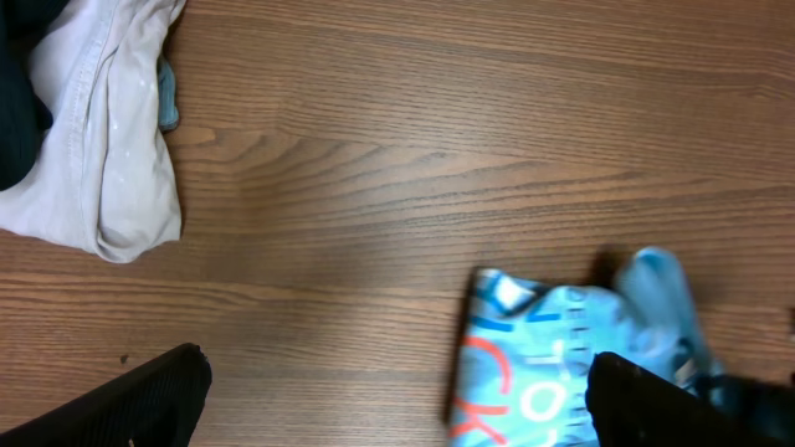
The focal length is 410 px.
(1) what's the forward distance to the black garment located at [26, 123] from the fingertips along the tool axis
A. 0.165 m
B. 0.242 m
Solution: A
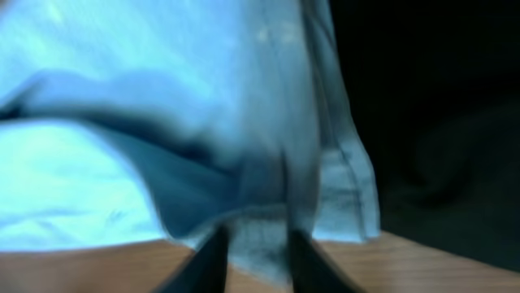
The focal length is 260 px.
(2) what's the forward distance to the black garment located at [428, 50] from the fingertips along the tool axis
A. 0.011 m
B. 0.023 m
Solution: B
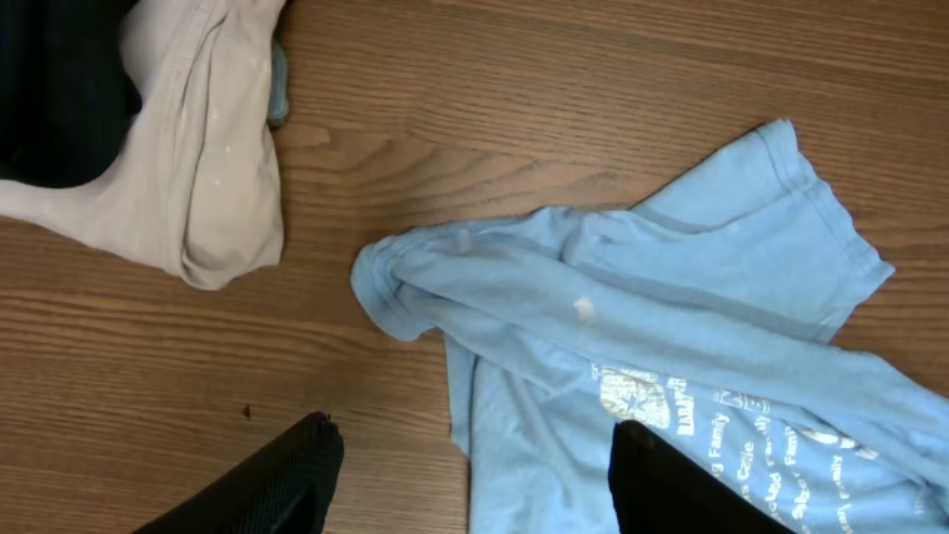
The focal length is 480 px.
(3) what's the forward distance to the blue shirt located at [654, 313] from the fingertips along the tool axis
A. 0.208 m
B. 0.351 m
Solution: A
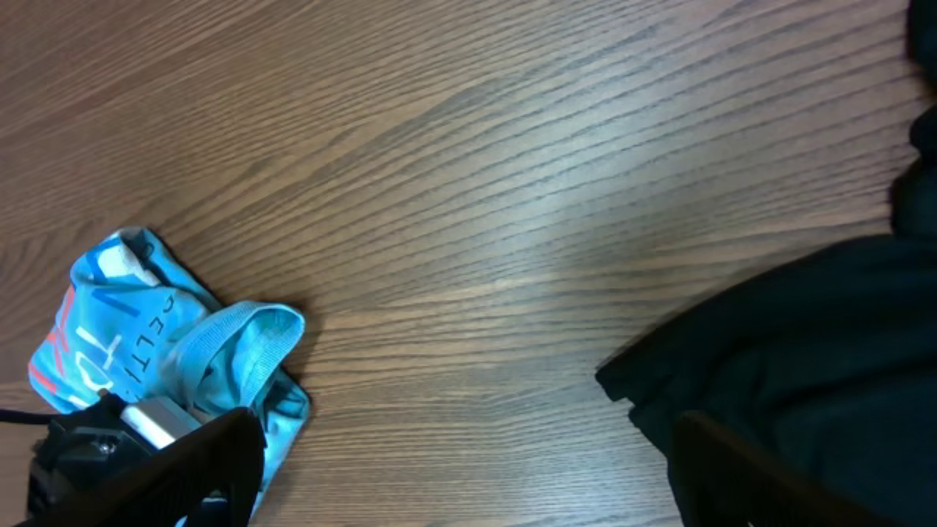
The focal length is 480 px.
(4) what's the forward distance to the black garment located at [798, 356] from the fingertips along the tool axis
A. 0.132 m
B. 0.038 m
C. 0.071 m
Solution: A
